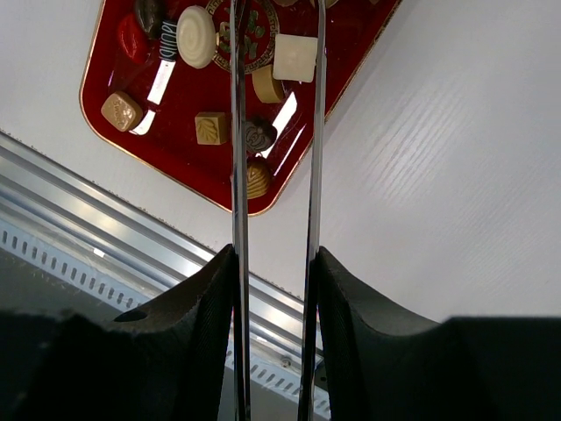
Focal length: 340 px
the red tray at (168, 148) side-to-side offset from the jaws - left by 9 centimetres
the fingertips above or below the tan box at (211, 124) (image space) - below
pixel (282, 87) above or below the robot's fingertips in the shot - above
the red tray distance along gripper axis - 13 centimetres
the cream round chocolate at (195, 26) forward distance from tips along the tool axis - 16 centimetres
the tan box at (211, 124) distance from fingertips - 14 centimetres
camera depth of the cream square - 22 centimetres
